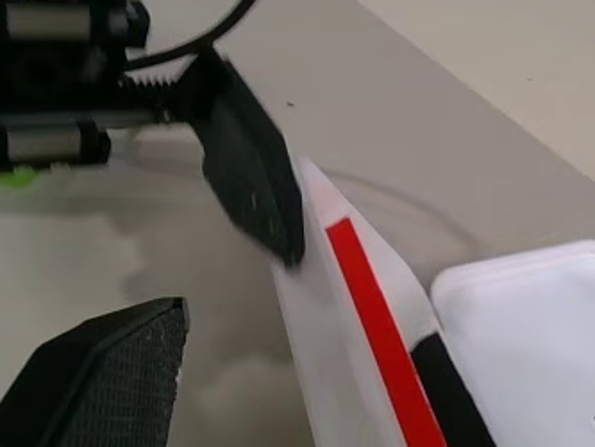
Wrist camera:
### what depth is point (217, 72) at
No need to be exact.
Roughly 207 mm.

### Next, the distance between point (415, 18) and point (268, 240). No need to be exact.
Roughly 335 mm.

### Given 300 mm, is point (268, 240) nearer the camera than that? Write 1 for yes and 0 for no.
1

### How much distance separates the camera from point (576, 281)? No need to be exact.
Roughly 283 mm.

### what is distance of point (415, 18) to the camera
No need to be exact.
Roughly 479 mm.

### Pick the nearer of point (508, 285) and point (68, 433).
Point (68, 433).

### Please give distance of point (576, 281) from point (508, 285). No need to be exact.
Roughly 31 mm.

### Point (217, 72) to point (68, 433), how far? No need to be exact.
Roughly 154 mm.

